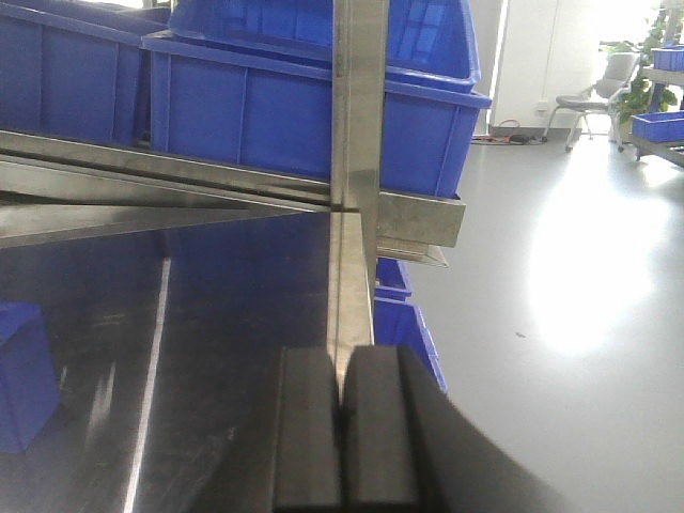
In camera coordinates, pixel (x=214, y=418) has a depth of 32.6 cm.
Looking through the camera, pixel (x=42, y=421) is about 31.3 cm away.
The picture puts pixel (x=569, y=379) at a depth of 181.1 cm.
